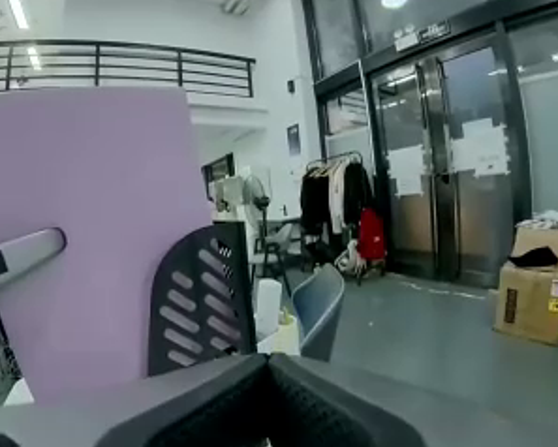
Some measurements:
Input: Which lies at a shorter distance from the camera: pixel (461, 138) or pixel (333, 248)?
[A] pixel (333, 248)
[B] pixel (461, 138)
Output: [B] pixel (461, 138)
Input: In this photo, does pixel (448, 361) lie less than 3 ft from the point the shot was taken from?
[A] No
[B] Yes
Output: [A] No
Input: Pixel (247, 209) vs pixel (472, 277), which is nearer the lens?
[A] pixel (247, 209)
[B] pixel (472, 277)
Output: [B] pixel (472, 277)
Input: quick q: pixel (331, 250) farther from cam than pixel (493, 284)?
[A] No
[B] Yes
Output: [B] Yes
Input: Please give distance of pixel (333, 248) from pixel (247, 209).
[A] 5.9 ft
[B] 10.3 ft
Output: [A] 5.9 ft
